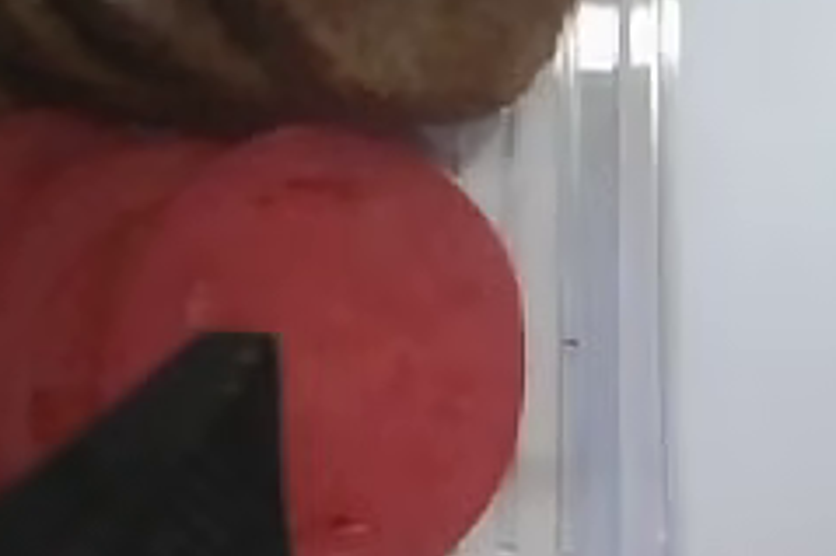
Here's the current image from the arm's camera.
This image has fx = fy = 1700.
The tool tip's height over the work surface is 20 cm.
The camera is 33 cm above the work surface.
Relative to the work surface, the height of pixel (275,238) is 3 cm.
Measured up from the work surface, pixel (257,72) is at 4 cm.
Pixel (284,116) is 3 cm above the work surface.
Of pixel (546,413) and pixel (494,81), pixel (494,81) is higher.
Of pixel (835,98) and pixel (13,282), pixel (835,98) is lower.
